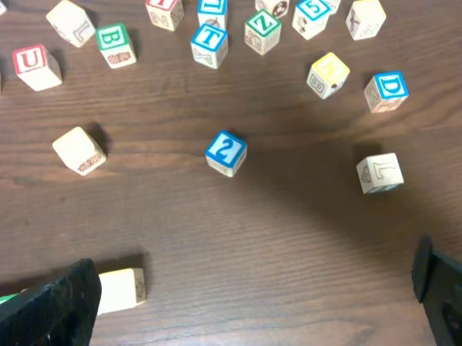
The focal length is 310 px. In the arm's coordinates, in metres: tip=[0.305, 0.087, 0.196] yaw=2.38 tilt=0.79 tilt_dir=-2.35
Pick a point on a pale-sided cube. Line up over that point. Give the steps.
Pale-sided cube: pixel (381, 177)
Going straight down, the gripper lands at: (247, 287)
Error right in the picture ≈ 0.123 m
Error up in the picture ≈ 0.098 m
Picture right, in the arm's axes = (cos(yaw), sin(yaw)) = (cos(2.38), sin(2.38)) = (-0.724, 0.690)
Picture up, in the arm's axes = (-sin(yaw), cos(yaw)) = (-0.690, -0.724)
Move = error right × picture right + error up × picture up = 0.123 × (-0.724, 0.690) + 0.098 × (-0.690, -0.724) = (-0.157, 0.014) m
Target = tip + move = (0.305, 0.087) + (-0.157, 0.014) = (0.148, 0.101) m
Length of the move = √((-0.157)² + 0.014²) = 0.158 m
Lined up before moving (within 0.02 m)? 0.158 ≥ 0.02, so no
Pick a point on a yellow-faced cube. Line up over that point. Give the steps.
Yellow-faced cube: pixel (329, 71)
Going straight down, the gripper lands at: (247, 287)
Error right in the picture ≈ 0.081 m
Error up in the picture ≈ 0.212 m
Picture right, in the arm's axes = (cos(yaw), sin(yaw)) = (cos(2.38), sin(2.38)) = (-0.724, 0.690)
Picture up, in the arm's axes = (-sin(yaw), cos(yaw)) = (-0.690, -0.724)
Move = error right × picture right + error up × picture up = 0.081 × (-0.724, 0.690) + 0.212 × (-0.690, -0.724) = (-0.205, -0.098) m
Target = tip + move = (0.305, 0.087) + (-0.205, -0.098) = (0.100, -0.011) m
Length of the move = √((-0.205)² + (-0.098)²) = 0.227 m
Lined up before moving (within 0.02 m)? 0.227 ≥ 0.02, so no
